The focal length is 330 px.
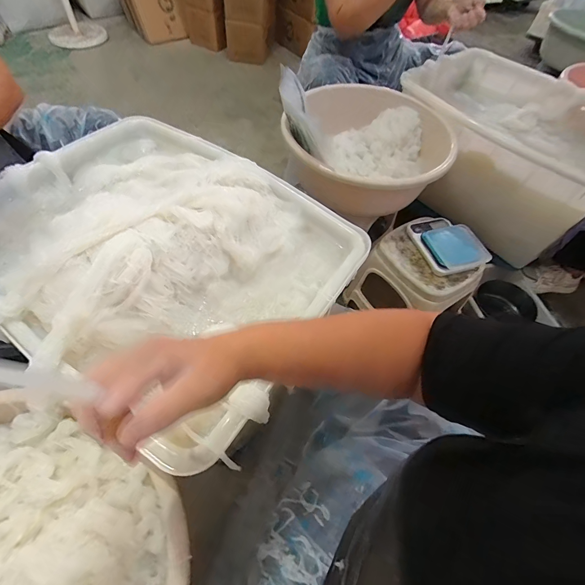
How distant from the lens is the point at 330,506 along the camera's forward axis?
1.350 feet

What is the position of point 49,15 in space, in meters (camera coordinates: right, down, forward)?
(-1.359, -1.548, 1.839)

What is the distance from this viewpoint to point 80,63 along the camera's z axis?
1.67m

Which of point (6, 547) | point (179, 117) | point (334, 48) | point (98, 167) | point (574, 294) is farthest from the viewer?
point (179, 117)

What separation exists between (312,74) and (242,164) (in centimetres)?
48.3

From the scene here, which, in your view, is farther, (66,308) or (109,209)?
(109,209)

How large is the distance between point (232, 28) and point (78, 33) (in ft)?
2.96

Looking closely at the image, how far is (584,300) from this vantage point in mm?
1228

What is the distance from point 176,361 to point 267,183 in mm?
525

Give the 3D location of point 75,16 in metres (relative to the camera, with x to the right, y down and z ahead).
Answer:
(-1.247, -1.584, 1.889)

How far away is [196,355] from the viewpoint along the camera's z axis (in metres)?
0.25

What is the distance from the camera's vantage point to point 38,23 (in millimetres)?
1846

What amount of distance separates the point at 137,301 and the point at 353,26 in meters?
1.21

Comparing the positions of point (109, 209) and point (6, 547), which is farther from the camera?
point (109, 209)

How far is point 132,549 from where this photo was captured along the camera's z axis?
369mm

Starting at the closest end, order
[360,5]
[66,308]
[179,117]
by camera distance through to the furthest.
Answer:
1. [66,308]
2. [360,5]
3. [179,117]

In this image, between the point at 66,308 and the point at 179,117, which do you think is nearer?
the point at 66,308

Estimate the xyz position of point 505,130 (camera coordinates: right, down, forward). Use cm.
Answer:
(66.4, -50.7, 102.8)

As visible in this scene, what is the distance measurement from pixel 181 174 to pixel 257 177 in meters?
0.15

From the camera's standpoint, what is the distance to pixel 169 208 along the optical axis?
0.58 m

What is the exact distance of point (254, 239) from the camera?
1.948 feet

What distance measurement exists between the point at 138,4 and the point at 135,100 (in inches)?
34.28

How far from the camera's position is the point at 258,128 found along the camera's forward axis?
4.986ft
